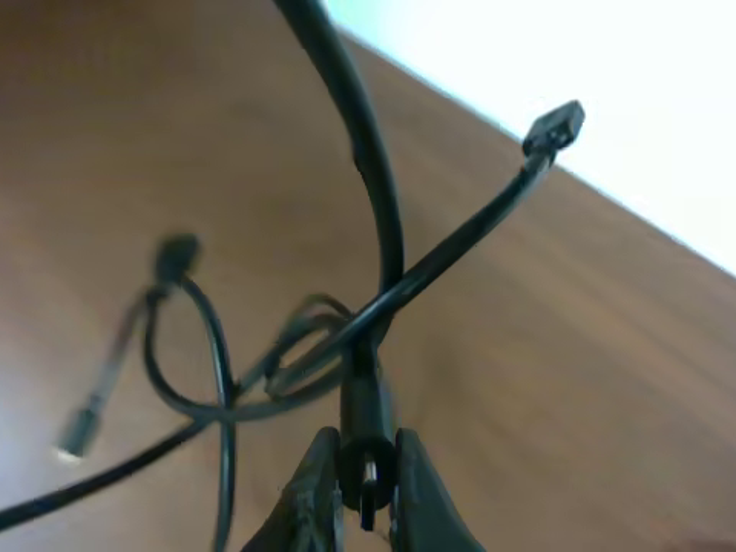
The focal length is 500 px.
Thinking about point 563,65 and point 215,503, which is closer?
point 215,503

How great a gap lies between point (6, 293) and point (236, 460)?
24.6cm

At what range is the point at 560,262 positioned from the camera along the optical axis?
1.467 feet

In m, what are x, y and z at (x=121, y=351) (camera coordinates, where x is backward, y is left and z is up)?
(-0.387, 0.191, -0.059)

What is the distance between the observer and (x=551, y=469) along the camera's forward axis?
1.149 feet

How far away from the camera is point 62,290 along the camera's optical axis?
0.414 meters

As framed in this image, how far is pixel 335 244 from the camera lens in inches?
17.69

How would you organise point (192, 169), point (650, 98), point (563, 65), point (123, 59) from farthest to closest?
1. point (123, 59)
2. point (192, 169)
3. point (563, 65)
4. point (650, 98)

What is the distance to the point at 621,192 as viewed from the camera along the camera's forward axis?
18.74 inches

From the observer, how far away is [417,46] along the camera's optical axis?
548mm

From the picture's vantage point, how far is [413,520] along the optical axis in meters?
0.063

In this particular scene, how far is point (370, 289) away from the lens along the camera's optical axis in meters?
0.426

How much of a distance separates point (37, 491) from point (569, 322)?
41.2 cm

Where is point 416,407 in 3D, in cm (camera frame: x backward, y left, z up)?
(-37.2, -3.6, -9.8)

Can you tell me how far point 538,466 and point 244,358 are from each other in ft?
0.760

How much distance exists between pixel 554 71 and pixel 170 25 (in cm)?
47.0

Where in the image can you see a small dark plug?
[555, 126]

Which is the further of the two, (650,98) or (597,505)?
(650,98)
